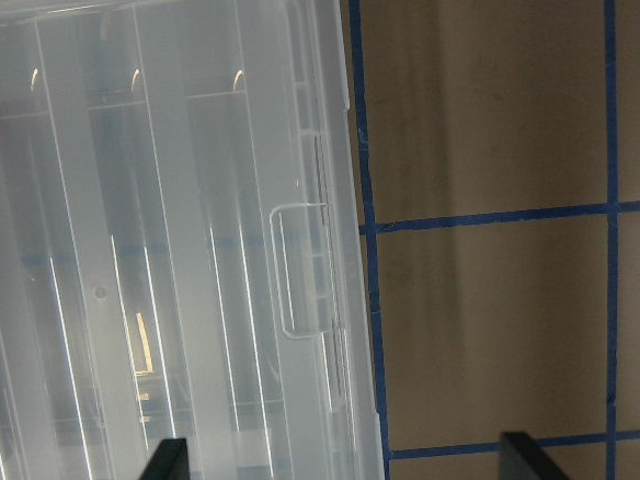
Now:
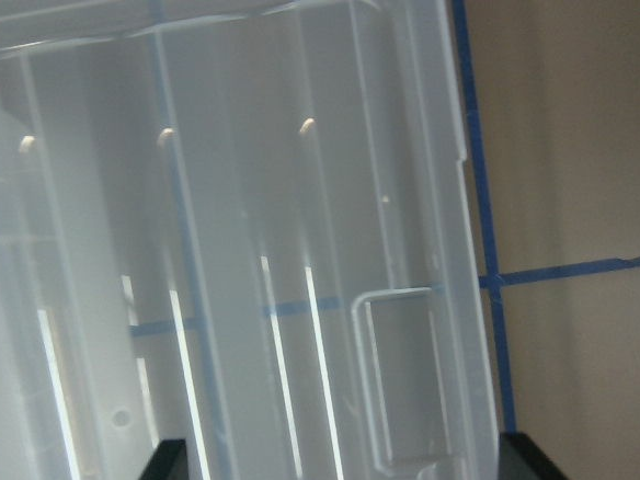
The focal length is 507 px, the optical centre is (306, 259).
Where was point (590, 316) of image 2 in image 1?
out of view
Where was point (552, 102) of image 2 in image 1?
out of view
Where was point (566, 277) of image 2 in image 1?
out of view
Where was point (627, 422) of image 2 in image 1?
out of view
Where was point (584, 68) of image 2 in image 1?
out of view
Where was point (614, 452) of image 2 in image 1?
out of view
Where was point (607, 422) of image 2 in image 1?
out of view
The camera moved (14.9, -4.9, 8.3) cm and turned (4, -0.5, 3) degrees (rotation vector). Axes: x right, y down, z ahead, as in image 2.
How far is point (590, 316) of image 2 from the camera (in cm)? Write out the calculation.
In image 1: out of view, so can't triangulate
Depth by eye ≈ 41.2 cm
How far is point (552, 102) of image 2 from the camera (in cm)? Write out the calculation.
In image 1: out of view, so can't triangulate
Depth by eye ≈ 39.8 cm
